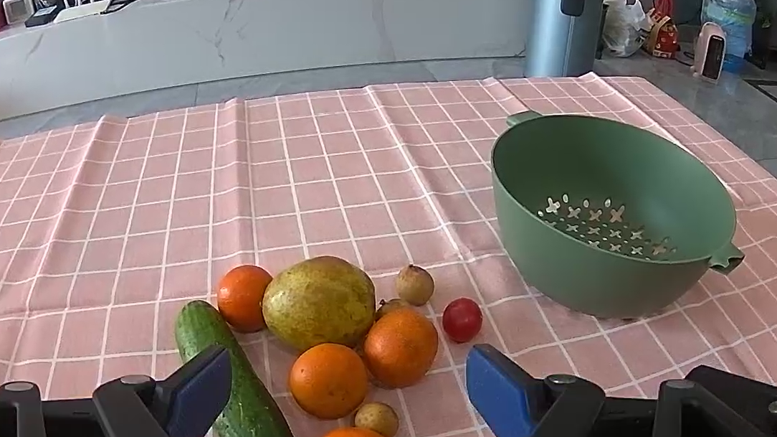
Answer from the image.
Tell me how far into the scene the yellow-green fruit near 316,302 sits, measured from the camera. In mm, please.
Roughly 301 mm
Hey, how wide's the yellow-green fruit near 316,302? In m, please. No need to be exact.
Roughly 0.07 m
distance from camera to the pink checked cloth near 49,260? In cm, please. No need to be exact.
Roughly 41 cm
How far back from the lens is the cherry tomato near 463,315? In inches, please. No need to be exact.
Roughly 13 in
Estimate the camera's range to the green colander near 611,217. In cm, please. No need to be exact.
Roughly 44 cm
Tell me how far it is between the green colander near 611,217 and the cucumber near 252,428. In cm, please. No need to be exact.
Roughly 36 cm
